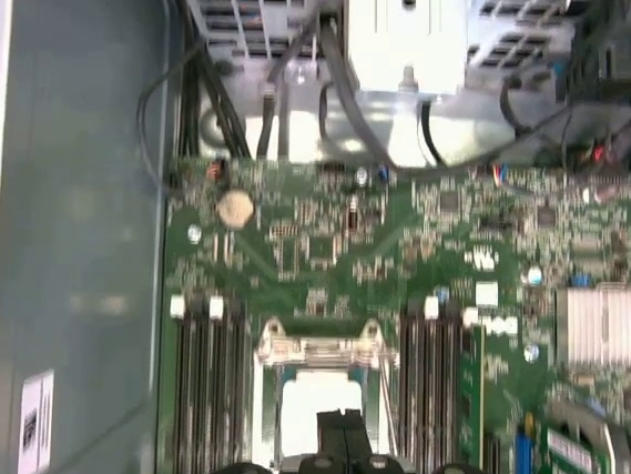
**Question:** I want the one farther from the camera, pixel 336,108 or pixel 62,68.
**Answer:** That's pixel 336,108.

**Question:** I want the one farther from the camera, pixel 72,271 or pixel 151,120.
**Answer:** That's pixel 151,120.

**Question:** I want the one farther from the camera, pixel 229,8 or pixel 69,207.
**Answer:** That's pixel 229,8.

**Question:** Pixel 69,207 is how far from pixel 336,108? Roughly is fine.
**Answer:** About 0.17m apart.

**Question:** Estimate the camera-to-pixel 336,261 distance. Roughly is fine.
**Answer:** 0.25m or so.

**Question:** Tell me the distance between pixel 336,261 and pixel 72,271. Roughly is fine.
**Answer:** About 0.14m.

